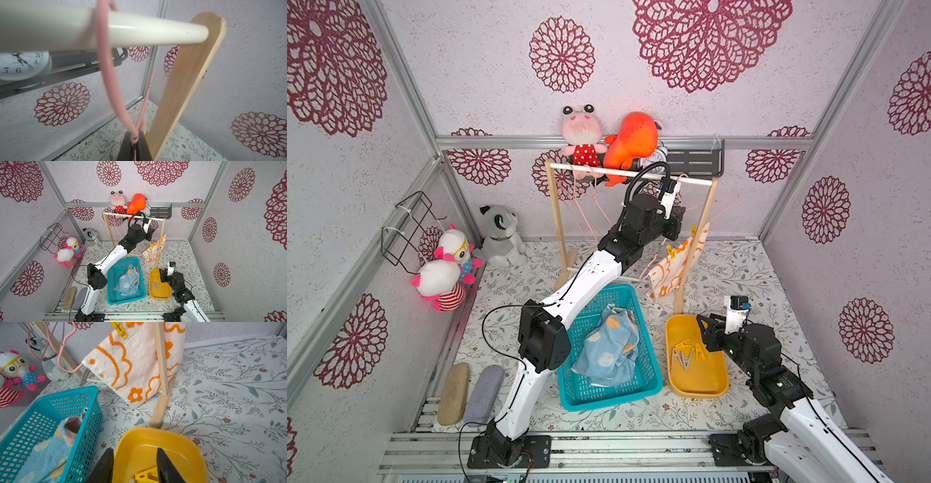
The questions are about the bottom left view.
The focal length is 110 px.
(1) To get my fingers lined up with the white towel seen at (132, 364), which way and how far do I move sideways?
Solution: To be in line with the white towel seen at (132, 364), the fingertips should slide 0.8 centimetres to the left.
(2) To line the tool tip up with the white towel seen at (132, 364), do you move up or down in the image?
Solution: To point straight at the white towel seen at (132, 364), the robot's hand shifts in its camera picture up.
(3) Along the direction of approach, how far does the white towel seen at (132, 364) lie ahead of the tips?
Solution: In the gripper's forward direction, the gap from the tips to the white towel seen at (132, 364) measures 19.5 centimetres.
